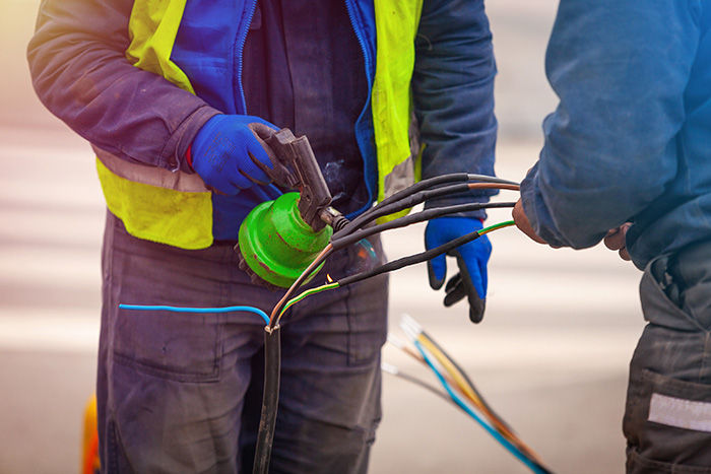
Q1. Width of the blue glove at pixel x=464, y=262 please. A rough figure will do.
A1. I'd say 0.1 m.

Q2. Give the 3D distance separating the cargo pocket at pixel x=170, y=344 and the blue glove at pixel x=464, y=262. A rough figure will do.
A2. Around 0.5 m, point to point.

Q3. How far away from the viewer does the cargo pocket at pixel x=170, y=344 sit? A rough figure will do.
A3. Maybe 1.8 m.

